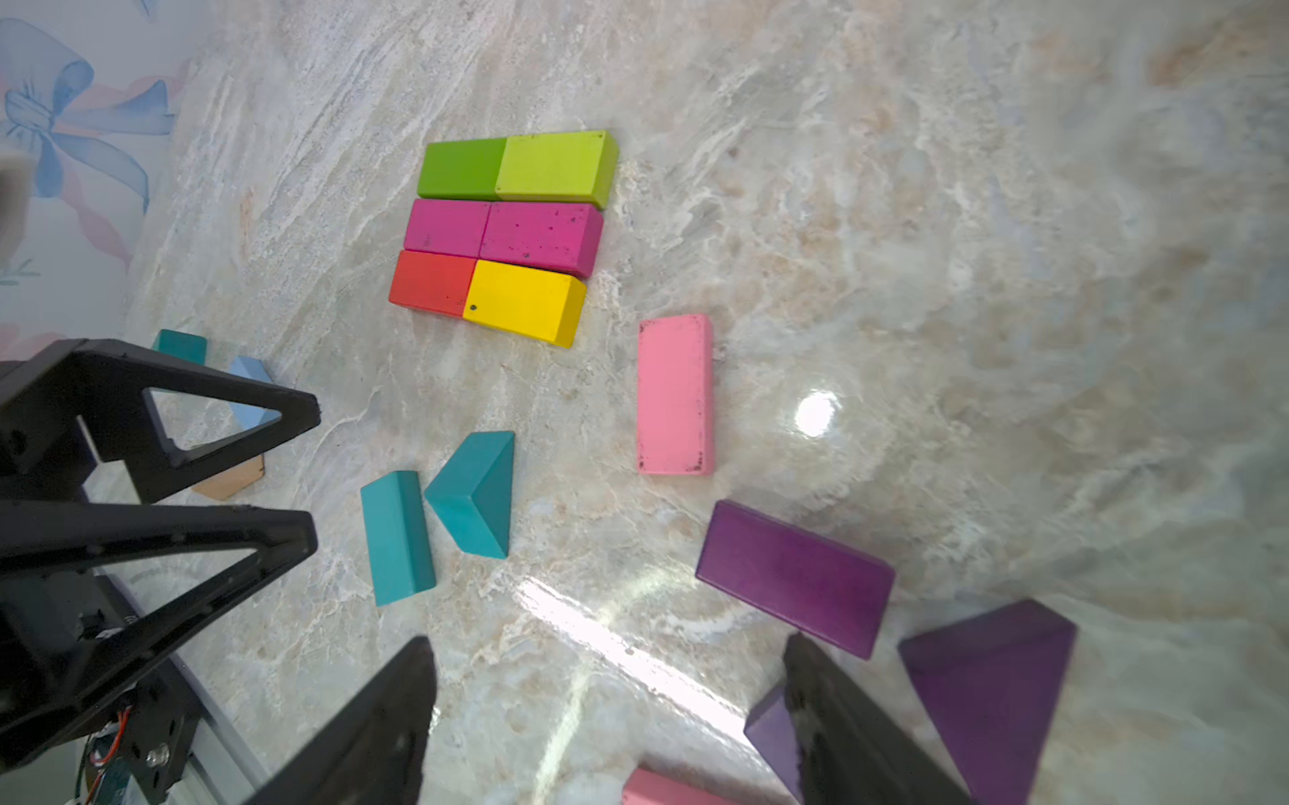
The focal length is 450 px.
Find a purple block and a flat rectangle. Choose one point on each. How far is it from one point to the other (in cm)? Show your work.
Purple block: pixel (795, 579), depth ≈ 15.4 cm
Flat rectangle: pixel (503, 237), depth ≈ 23.0 cm
Gap across the image ≈ 18.0 cm
Depth gap = 23.0 − 15.4 = 7.6 cm
Total distance = √(gap across the image² + depth gap²) = √(18.0² + 7.6²) = 19.5 cm
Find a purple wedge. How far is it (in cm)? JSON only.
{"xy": [990, 689], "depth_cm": 11.8}
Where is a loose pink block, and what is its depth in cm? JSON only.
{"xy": [676, 394], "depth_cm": 18.0}
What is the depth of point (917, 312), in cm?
16.1
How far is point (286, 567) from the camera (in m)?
0.14
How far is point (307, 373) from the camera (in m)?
0.31
